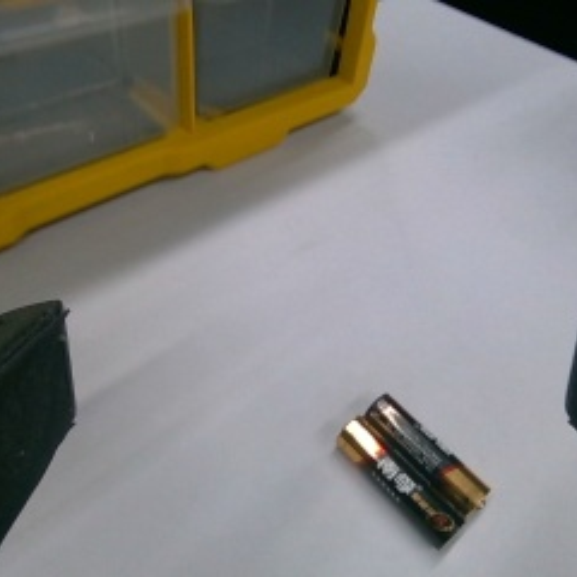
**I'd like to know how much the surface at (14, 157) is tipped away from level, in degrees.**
87

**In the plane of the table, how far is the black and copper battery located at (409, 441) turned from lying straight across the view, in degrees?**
48

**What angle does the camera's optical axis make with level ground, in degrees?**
48

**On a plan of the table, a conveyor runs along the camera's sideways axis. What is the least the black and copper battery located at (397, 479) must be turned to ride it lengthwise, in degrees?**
48

